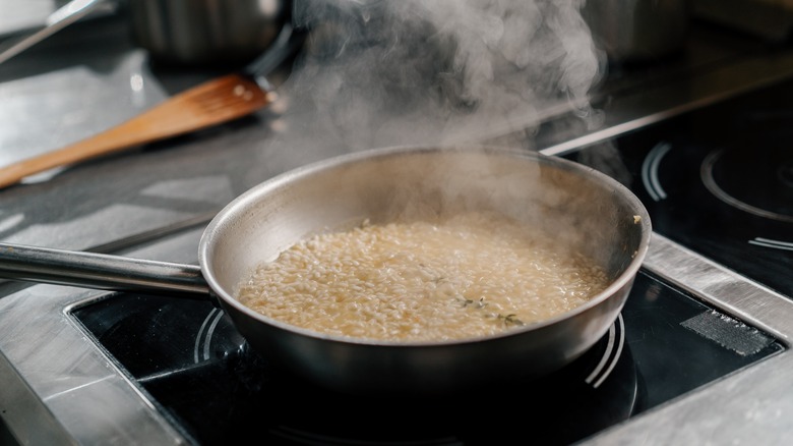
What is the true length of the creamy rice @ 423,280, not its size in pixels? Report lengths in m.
Roughly 0.229 m.

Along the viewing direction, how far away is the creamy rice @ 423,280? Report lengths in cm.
Roughly 79.7 cm.

